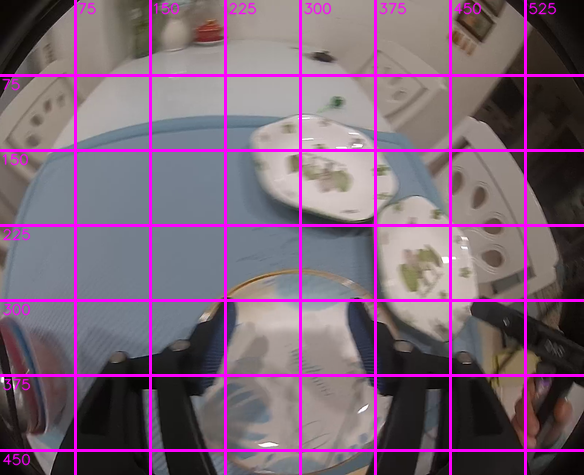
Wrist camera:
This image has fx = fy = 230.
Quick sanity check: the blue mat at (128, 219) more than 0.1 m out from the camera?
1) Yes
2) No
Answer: 1
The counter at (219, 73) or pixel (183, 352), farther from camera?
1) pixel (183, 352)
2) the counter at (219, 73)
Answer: 2
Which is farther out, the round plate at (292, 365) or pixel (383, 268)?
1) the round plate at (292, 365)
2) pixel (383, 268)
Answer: 2
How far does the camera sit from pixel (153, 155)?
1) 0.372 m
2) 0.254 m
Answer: 2
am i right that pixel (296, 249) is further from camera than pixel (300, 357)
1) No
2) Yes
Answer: 2
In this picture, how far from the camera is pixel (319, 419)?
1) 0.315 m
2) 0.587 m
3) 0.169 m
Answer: 3
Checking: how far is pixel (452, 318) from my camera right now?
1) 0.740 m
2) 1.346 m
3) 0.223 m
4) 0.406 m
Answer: 3
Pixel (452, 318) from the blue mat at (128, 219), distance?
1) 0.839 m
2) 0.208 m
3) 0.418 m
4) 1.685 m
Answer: 3
